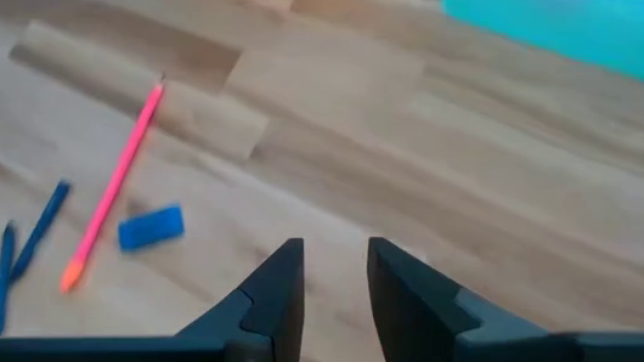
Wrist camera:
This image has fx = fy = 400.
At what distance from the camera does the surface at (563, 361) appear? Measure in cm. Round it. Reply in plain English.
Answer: The camera is 4 centimeters from the surface at (563, 361).
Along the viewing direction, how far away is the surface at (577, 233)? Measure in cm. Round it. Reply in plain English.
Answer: 24 centimeters.
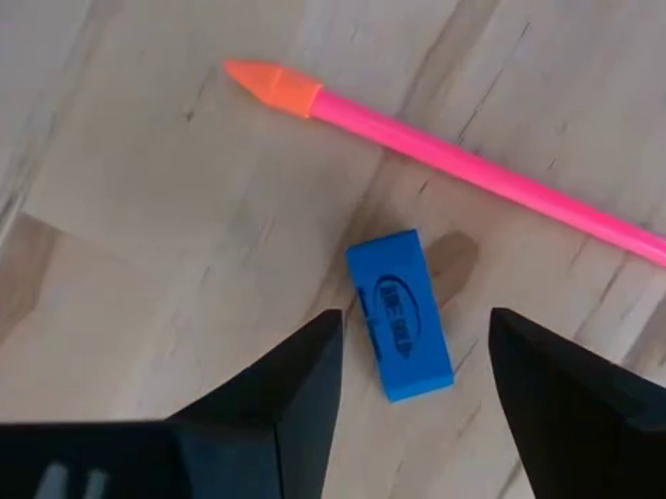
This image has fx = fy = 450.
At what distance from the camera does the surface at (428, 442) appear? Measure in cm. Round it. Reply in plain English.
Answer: The camera is 13 centimeters from the surface at (428, 442).
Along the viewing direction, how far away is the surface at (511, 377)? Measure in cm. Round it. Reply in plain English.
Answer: 9 centimeters.
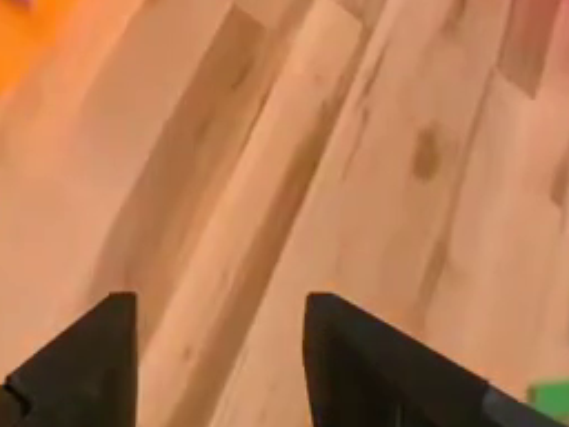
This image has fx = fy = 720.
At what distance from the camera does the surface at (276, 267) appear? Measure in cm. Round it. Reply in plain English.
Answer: The camera is 39 centimeters from the surface at (276, 267).
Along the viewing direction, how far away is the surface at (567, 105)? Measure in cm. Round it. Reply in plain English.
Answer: 56 centimeters.
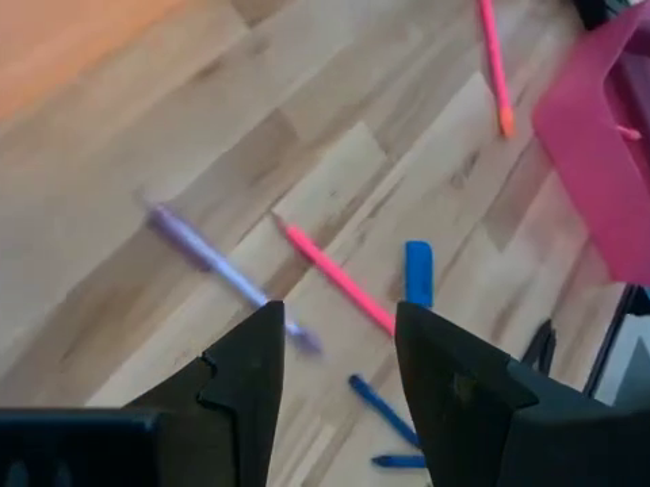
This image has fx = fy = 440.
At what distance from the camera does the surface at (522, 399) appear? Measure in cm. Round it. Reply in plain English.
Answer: The camera is 6 centimeters from the surface at (522, 399).
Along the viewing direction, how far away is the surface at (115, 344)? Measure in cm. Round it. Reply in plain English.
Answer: 22 centimeters.
